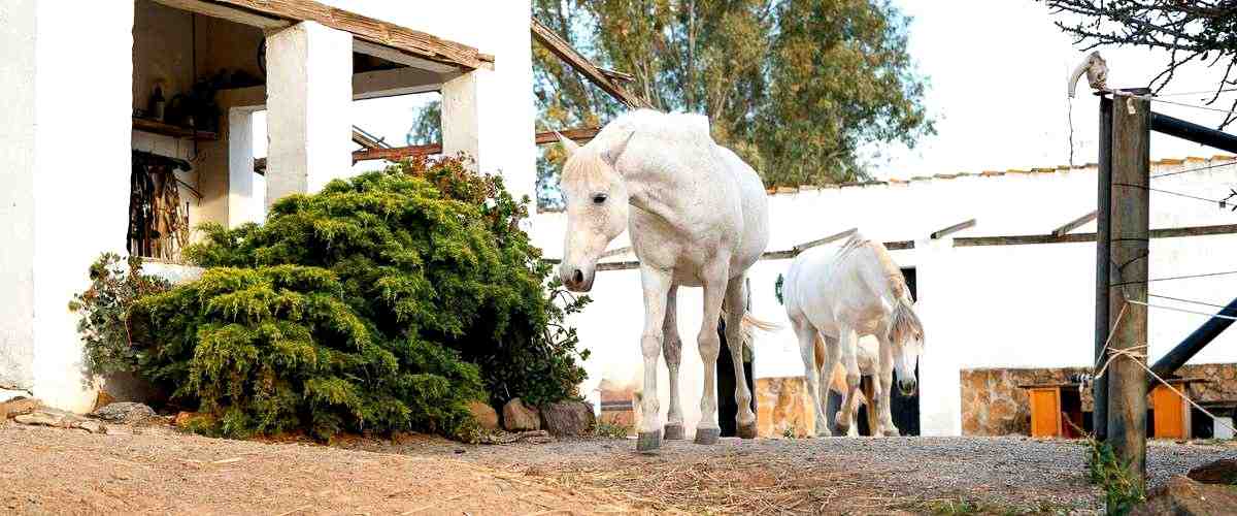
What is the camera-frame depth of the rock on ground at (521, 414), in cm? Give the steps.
Edge pixels: (502, 415), (539, 415)
Physical span parallel to the image plane ≈ 27.4 cm
Span in pixels = 539 - 502 = 37 px
Focal length ≈ 1460 px
Distance = focal length * physical span / span in pixels = 1460 * 27.4 / 37 = 1081.2 cm
